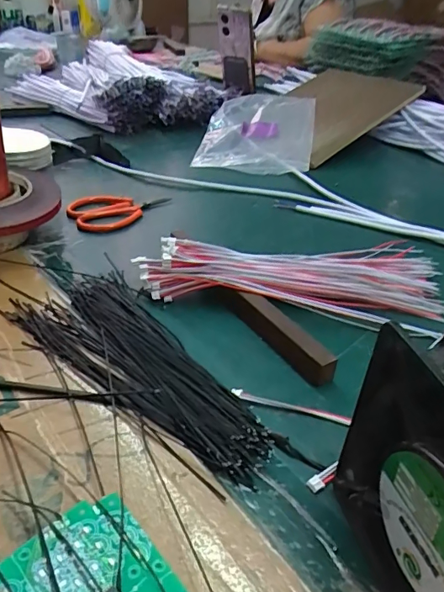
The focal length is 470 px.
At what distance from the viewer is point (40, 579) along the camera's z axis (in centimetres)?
20.5

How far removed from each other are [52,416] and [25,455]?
0.030 m

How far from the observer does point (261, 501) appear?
256 mm

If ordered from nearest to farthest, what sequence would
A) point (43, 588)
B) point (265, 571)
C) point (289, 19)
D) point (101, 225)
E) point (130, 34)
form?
point (43, 588), point (265, 571), point (101, 225), point (289, 19), point (130, 34)

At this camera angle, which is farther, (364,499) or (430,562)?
(364,499)

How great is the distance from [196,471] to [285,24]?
1.438 m

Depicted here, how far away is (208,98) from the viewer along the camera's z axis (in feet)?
2.761

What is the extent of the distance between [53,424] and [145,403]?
0.057 metres

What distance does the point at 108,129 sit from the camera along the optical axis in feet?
2.612

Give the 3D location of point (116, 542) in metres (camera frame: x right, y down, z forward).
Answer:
(-0.049, 0.114, 0.219)

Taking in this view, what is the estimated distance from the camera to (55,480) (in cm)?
25.8

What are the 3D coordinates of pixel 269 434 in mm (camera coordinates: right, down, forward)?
(28, 83, 284)

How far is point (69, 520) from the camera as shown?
226 millimetres

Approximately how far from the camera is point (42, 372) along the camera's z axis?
0.323 metres

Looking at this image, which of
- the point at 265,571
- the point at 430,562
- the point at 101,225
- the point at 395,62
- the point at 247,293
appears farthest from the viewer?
the point at 395,62

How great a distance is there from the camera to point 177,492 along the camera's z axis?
25.7 centimetres

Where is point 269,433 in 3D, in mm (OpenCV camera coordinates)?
(28, 82, 284)

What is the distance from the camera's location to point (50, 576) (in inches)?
8.11

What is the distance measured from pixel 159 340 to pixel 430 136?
630 mm

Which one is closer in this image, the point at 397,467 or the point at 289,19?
the point at 397,467

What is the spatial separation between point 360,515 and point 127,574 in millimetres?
123

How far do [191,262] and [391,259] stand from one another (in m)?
0.205

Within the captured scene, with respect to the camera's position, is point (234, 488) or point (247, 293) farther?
point (247, 293)
